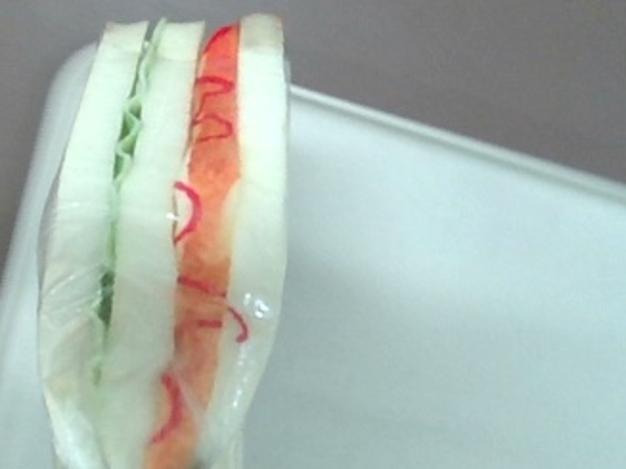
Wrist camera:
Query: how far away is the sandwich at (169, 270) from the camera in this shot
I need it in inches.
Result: About 5.4in
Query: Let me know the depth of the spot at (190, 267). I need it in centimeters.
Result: About 13.8cm
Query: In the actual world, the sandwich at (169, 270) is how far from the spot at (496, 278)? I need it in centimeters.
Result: About 24.4cm
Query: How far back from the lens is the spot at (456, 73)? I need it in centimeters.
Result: About 34.0cm
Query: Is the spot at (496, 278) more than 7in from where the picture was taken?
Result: Yes
